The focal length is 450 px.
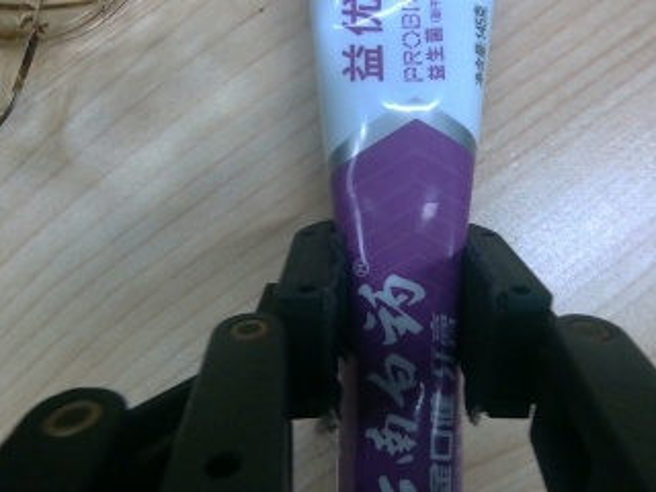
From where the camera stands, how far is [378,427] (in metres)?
0.08

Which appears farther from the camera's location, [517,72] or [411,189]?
[517,72]

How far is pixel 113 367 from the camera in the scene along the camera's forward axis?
0.389ft

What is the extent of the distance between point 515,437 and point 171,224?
10.4 centimetres

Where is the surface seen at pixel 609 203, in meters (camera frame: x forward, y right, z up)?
(0.106, 0.070, 0.010)

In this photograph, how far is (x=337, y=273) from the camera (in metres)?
0.08

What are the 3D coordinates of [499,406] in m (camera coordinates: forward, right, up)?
(0.075, 0.030, -0.028)

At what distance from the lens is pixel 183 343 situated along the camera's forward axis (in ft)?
0.38

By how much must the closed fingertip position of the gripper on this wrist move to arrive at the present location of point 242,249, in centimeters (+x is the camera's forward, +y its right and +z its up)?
(0.2, -3.8, 0.6)

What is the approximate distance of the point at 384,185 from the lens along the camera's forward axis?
8.4 centimetres

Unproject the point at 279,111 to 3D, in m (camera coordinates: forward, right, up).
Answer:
(0.110, -0.012, 0.033)

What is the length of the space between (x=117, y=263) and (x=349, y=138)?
0.230 feet

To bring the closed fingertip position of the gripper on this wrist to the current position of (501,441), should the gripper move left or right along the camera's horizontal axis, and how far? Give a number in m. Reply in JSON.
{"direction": "right", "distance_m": 0.029}

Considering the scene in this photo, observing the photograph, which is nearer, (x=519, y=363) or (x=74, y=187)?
(x=519, y=363)

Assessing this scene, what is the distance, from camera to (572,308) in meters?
0.11

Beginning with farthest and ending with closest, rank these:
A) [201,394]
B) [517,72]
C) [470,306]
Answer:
[517,72], [470,306], [201,394]

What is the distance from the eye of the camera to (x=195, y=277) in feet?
0.38

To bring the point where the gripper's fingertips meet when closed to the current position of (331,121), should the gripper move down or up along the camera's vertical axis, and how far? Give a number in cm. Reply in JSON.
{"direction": "up", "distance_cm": 3.1}

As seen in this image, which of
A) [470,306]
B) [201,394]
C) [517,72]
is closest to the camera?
[201,394]

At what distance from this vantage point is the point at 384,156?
83 millimetres

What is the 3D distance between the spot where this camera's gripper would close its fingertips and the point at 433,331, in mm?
31

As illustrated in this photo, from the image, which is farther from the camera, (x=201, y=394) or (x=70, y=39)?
(x=70, y=39)

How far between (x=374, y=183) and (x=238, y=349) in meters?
0.04

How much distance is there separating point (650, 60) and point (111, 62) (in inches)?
5.16

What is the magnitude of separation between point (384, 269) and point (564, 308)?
0.185 feet

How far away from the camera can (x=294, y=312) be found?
7.4 centimetres
